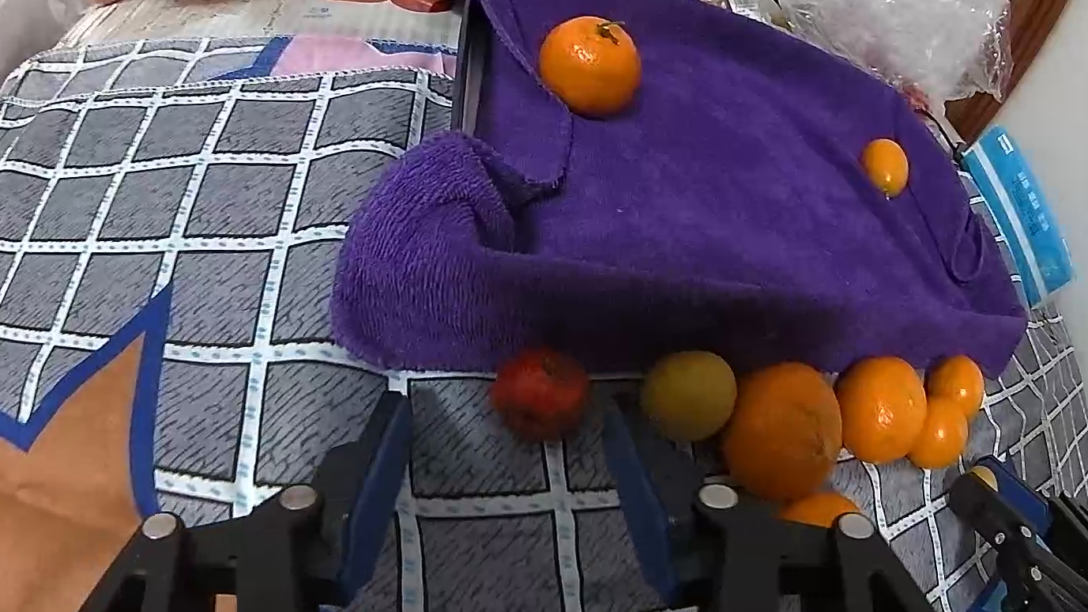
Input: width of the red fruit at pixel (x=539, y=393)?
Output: 2.4 centimetres
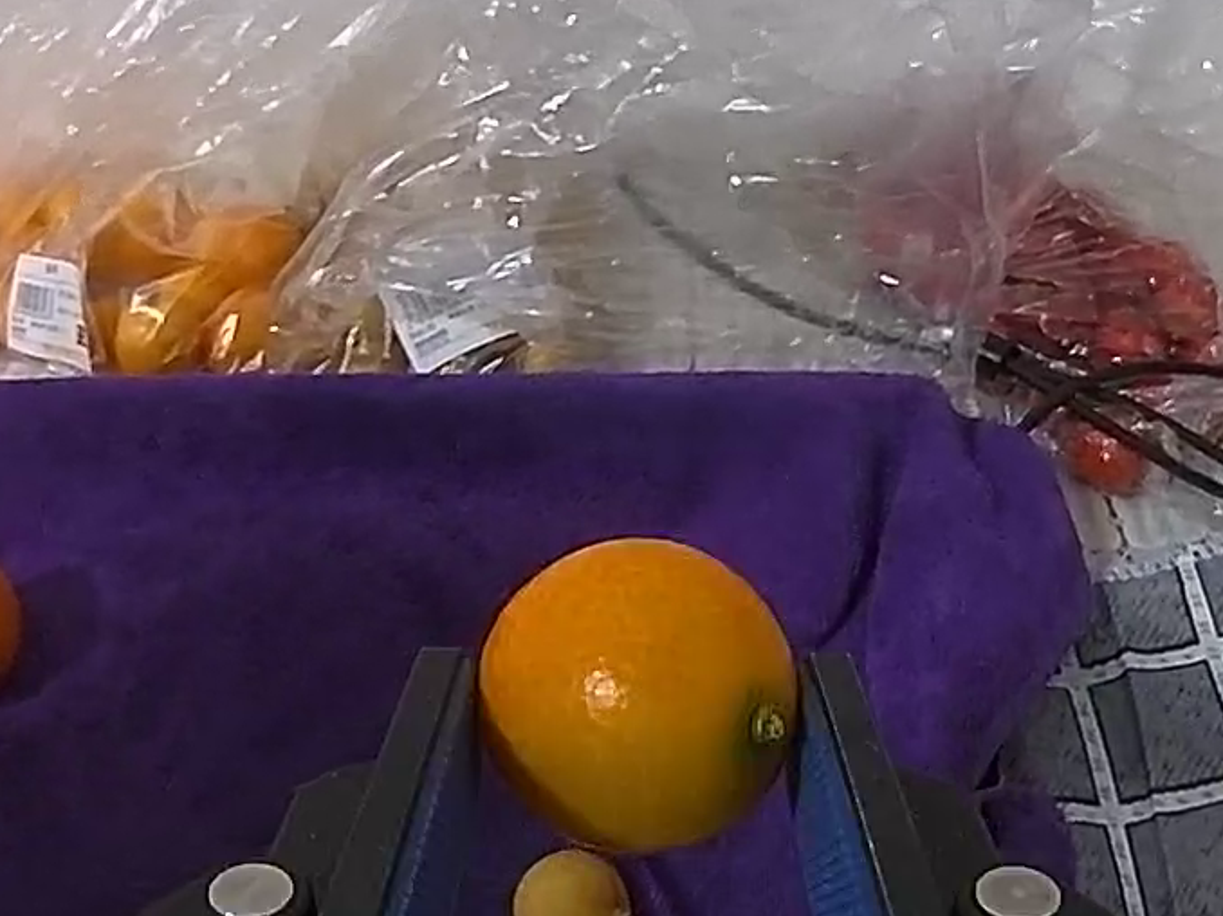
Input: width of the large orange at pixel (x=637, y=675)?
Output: 3.1 centimetres
